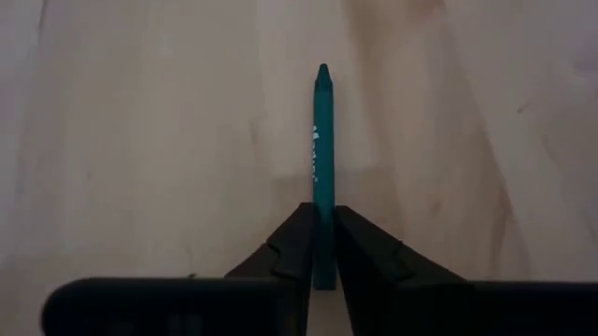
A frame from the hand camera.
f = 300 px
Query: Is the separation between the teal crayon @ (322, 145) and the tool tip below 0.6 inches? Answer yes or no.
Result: no
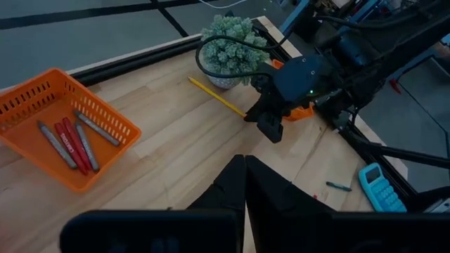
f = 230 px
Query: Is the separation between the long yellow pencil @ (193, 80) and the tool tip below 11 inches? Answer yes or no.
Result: no
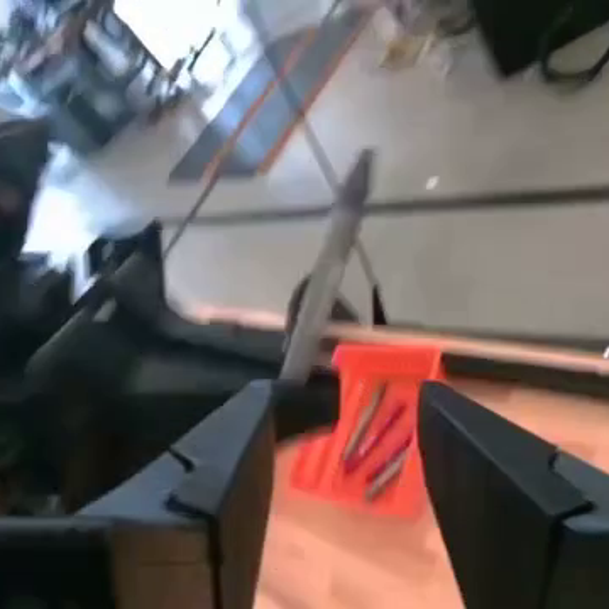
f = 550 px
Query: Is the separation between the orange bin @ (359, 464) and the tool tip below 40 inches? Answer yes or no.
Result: yes
